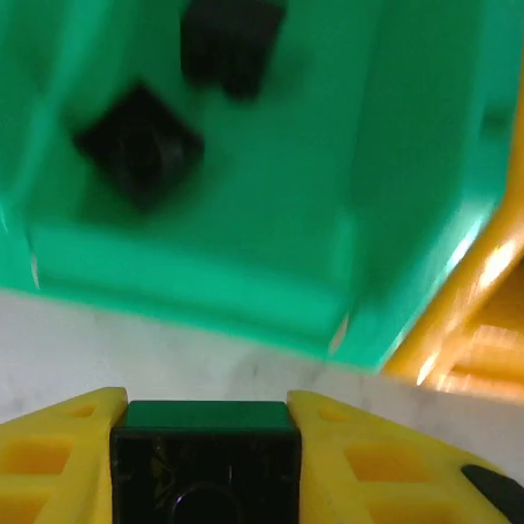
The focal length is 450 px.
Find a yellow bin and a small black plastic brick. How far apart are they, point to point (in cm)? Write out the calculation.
Yellow bin: pixel (492, 336), depth ≈ 12.0 cm
Small black plastic brick: pixel (141, 144), depth ≈ 14.9 cm
Offset across the image ≈ 11.5 cm
Depth offset = 14.9 − 12.0 = 2.9 cm
Straight-line distance = √(offset across the image² + depth offset²) = √(11.5² + 2.9²) = 11.9 cm
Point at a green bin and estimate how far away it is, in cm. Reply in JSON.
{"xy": [340, 190], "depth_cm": 17.0}
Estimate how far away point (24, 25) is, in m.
0.102
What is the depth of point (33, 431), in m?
0.073
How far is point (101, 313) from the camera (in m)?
0.164
